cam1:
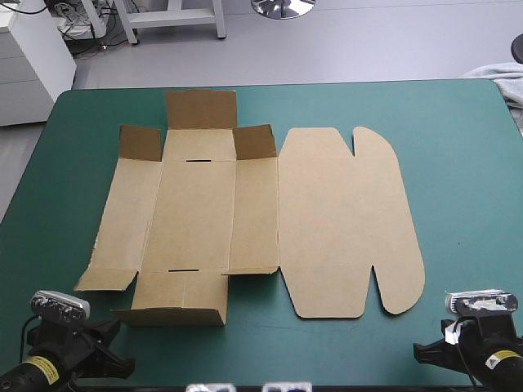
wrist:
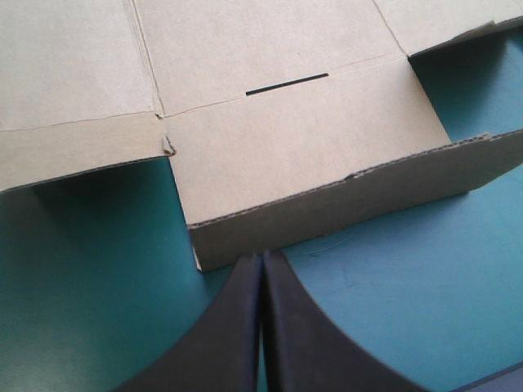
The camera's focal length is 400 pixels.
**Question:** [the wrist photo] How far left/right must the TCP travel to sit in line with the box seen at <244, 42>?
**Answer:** left: 0.010 m

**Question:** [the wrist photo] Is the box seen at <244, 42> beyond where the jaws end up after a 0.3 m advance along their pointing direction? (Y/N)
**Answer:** N

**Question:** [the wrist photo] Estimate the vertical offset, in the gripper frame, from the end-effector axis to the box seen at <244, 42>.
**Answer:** up: 0.059 m

